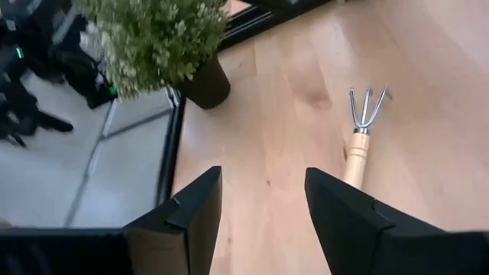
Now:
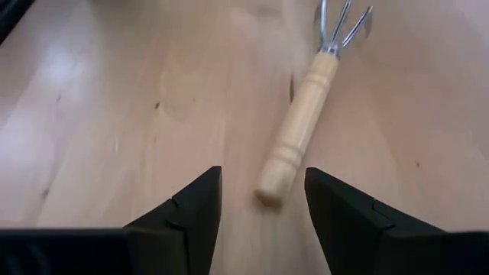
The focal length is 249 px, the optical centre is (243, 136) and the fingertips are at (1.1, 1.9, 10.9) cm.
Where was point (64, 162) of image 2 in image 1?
[233, 223]
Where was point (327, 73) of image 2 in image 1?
[362, 146]
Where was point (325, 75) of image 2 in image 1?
[361, 148]
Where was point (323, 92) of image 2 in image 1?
[363, 160]
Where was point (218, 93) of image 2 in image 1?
[301, 167]
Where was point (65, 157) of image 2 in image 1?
[232, 220]
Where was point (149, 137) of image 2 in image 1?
[271, 203]
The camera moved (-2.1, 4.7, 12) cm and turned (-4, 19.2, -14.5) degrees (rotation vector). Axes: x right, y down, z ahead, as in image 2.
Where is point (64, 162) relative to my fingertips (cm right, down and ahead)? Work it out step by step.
Match in image 1: (233, 223)
Lens distortion: small
Without the rotation = (233, 223) rotated by (4, -19.2, 14.5) degrees = (125, 194)
Parallax in x = 125 − 64 = 61 px
Pixels from centre = 125 − 243 = -118 px
Depth = (focal length × move right − pixels from centre × move ahead) / parallax = (249 × (-2.1) − (-118) × 12) / 61 = (-522.9 − (-1416)) / 61 = 893.1 / 61 = 14.6 cm
Right of the camera = (x − centre x) × depth / focal length = (64 − 243) × 14.6 / 249 = -10.5 cm
Down from the camera = (y − centre y) × depth / focal length = (162 − 136) × 14.6 / 249 = 1.5 cm
From the fingertips = (right, down, depth) − fingertips = (-10.5, 1.5, 14.6) − (1.1, 1.9, 10.9) = (-11.6, -0.4, 3.7) cm
If I closed now, would that point be between the fingertips? no
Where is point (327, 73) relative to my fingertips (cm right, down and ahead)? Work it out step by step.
Match in image 1: (362, 146)
Lens distortion: small
Without the rotation = (362, 146) rotated by (4, -19.2, 14.5) degrees = (268, 145)
Parallax in y = 145 − 73 = 72 px
Pixels from centre = 145 − 136 = 9 px
Depth = (focal length × move down − pixels from centre × move ahead) / parallax = (249 × 4.7 − 9 × 12) / 72 = (1170.3 − 108) / 72 = 1062.3 / 72 = 14.8 cm
Right of the camera = (x − centre x) × depth / focal length = (327 − 243) × 14.8 / 249 = 5.0 cm
Down from the camera = (y − centre y) × depth / focal length = (73 − 136) × 14.8 / 249 = -3.7 cm
From the fingertips = (right, down, depth) − fingertips = (5.0, -3.7, 14.8) − (1.1, 1.9, 10.9) = (3.9, -5.6, 3.9) cm
If I closed now, would that point be between the fingertips? no
